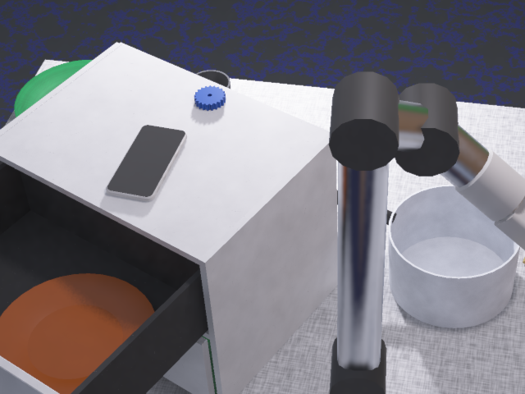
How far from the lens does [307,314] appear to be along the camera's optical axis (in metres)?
1.787

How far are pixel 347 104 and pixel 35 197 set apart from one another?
2.302 feet

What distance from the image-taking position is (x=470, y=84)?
3.299 meters

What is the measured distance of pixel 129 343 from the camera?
1.427m

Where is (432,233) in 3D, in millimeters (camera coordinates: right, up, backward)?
(278, -60, -1891)

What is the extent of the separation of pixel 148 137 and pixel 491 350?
599mm

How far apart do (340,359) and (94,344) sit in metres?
0.340

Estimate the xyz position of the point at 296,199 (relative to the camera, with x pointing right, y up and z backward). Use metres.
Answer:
(0.047, -0.003, -1.605)

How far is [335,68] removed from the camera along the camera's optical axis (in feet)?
11.123

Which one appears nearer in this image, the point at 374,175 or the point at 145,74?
the point at 374,175

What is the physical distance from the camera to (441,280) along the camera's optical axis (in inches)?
66.63

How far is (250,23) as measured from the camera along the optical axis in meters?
3.581

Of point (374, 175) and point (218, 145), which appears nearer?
point (374, 175)

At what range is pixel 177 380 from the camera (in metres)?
1.689

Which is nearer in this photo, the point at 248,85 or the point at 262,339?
the point at 262,339

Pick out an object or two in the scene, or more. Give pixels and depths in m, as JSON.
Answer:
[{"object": "phone", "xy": [147, 162], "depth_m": 1.599}, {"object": "plate", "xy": [70, 327], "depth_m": 1.588}]

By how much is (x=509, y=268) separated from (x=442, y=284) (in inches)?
4.11

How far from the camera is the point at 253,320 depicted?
164.3 cm
